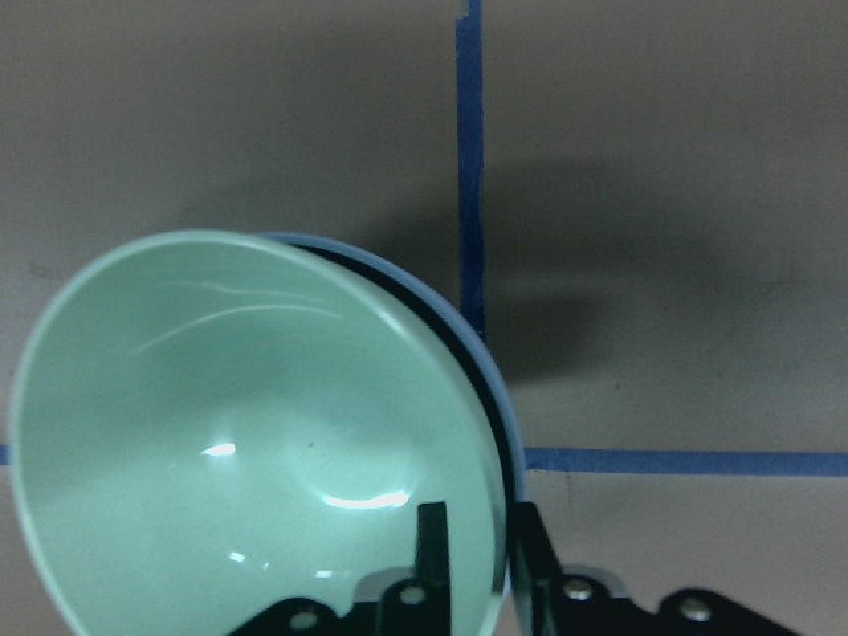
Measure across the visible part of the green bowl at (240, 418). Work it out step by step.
Physical size ≈ 13.4 cm
Edge pixels: (11, 433), (490, 433)
Size in the image = 490 − 11 = 479 px
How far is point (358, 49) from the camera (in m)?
0.236
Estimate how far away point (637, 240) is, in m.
0.238
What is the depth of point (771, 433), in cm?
24.5
